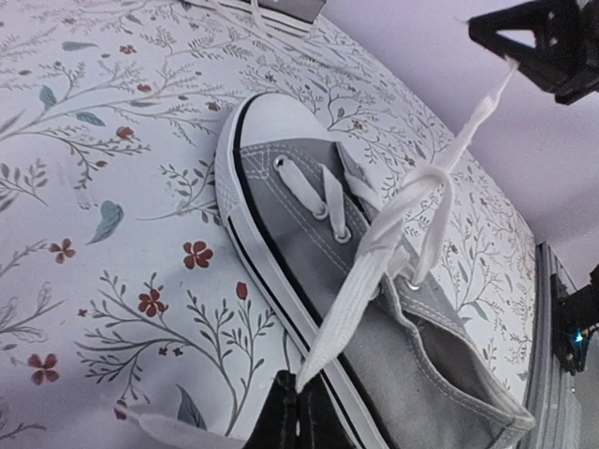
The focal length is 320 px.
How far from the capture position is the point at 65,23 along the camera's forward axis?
202 millimetres

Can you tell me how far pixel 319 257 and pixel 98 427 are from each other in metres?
0.124

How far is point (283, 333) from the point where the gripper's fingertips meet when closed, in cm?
6.2

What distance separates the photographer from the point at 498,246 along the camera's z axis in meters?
0.357

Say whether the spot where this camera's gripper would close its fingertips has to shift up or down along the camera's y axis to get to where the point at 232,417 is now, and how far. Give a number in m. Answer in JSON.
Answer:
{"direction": "down", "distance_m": 0.034}

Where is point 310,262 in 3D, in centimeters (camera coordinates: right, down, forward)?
(0.6, 2.0, 14.9)

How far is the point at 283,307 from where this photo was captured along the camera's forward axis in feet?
0.493

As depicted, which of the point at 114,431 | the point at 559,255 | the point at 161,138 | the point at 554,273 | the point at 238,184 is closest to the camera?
the point at 114,431

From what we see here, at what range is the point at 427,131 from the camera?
452 mm

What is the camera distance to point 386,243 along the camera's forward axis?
0.127m

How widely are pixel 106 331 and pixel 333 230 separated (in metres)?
0.115

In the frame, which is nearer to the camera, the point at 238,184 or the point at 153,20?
the point at 238,184

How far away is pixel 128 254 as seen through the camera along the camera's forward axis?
0.138 m

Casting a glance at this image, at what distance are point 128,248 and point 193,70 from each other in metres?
0.179

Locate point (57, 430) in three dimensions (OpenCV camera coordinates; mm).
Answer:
(-91, 80, 79)

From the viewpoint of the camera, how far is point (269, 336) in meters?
0.151

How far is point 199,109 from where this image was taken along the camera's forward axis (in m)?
0.221

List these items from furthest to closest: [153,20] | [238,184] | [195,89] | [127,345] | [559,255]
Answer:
[559,255] → [153,20] → [195,89] → [238,184] → [127,345]

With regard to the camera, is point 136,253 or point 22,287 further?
point 136,253

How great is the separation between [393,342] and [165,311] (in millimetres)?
104

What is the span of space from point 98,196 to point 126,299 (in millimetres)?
58

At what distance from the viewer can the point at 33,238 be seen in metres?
0.114

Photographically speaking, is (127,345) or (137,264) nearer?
(127,345)

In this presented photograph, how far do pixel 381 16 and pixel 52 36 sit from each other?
0.606m

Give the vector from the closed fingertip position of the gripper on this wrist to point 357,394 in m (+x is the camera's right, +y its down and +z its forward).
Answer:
(0.026, 0.024, 0.029)

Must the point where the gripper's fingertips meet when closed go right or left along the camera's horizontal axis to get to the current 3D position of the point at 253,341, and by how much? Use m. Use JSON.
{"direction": "left", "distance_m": 0.021}

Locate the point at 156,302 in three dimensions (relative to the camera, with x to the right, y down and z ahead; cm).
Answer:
(-6.4, 3.7, 13.2)
